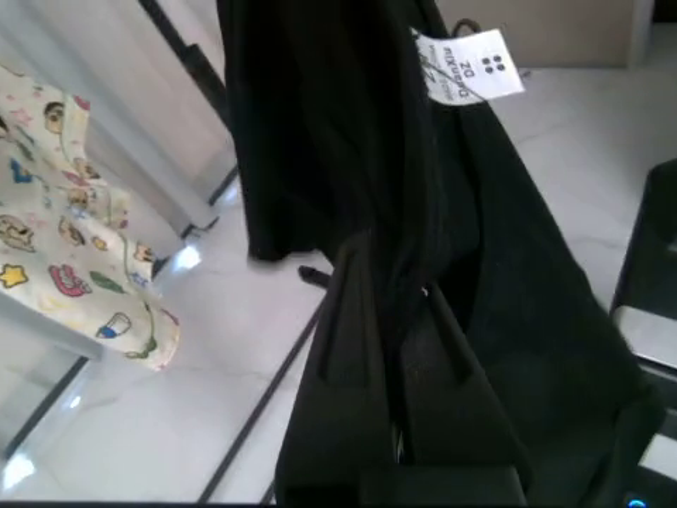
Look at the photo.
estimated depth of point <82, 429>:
1.28 meters
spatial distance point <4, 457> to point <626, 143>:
1.90 meters
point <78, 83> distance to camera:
1.15 meters
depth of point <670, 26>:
1.33 meters
